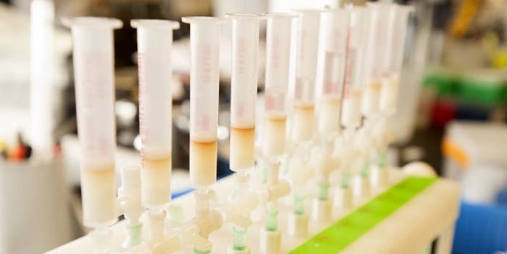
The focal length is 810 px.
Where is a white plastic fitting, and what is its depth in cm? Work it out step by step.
Pixel: (131, 204)
Opposite edges: (130, 166), (133, 246)
Size in the image = √((133 - 130)² + (246 - 166)²) = 80 px
Real size ≈ 2.7 cm
Distance from the camera = focal length · real size / size in the image = 810 · 2.7 / 80 = 27.3 cm
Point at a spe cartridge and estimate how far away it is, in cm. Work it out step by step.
Pixel: (96, 116)
Opposite edges: (91, 17), (100, 228)
Size in the image = √((100 - 91)² + (228 - 17)²) = 211 px
Real size ≈ 6.5 cm
Distance from the camera = focal length · real size / size in the image = 810 · 6.5 / 211 = 25.0 cm
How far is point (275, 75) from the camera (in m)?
0.310
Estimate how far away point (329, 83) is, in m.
0.339
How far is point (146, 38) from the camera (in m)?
0.254
